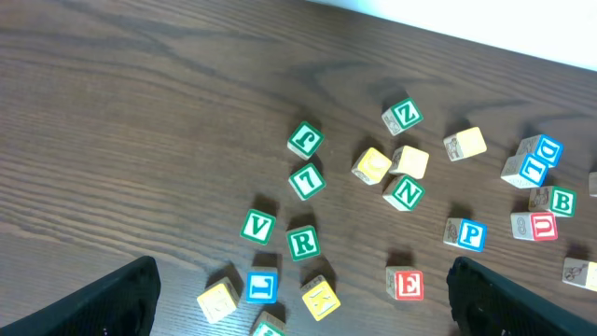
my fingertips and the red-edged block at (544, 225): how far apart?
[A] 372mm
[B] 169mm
[A]
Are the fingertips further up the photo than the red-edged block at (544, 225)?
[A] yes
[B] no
[B]
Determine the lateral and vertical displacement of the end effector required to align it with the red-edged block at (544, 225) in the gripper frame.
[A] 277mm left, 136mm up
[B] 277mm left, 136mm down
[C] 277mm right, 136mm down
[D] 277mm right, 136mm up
[C]
